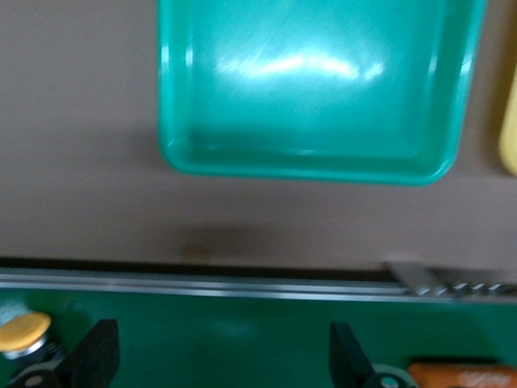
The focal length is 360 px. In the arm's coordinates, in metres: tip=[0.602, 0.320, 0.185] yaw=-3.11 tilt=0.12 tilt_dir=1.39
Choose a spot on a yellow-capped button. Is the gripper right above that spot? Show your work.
Yellow-capped button: pixel (18, 334)
Going straight down, the gripper lands at: (242, 217)
Error right in the image ≈ -0.174 m
Error up in the image ≈ -0.070 m
Image right, in the arm's axes = (cos(yaw), sin(yaw)) = (cos(-3.11), sin(-3.11)) = (-1.000, -0.032)
Image up, in the arm's axes = (-sin(yaw), cos(yaw)) = (0.032, -1.000)
Move = error right × image right + error up × image up = -0.174 × (-1.000, -0.032) + (-0.070) × (0.032, -1.000) = (0.172, 0.076) m
Target = tip + move = (0.602, 0.320) + (0.172, 0.076) = (0.774, 0.396) m
Length of the move = √(0.172² + 0.076²) = 0.188 m
Lined up (within 0.02 m)? 0.188 ≥ 0.02, so no
